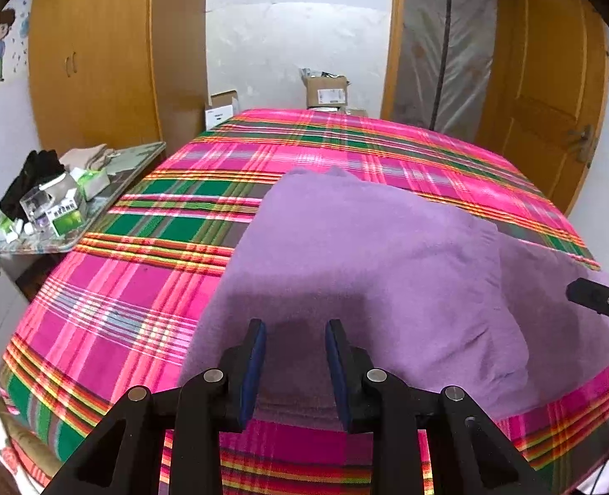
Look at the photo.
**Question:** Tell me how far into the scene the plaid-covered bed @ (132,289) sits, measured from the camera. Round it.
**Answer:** About 0.17 meters from the camera.

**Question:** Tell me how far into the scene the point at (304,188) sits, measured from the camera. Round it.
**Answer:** About 0.23 meters from the camera.

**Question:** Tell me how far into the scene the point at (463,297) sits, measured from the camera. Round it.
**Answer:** About 0.14 meters from the camera.

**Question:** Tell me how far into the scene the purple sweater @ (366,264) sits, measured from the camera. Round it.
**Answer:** About 0.16 meters from the camera.

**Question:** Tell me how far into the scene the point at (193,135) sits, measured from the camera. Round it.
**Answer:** About 1.12 meters from the camera.

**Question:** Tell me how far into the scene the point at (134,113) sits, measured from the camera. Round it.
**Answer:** About 0.73 meters from the camera.

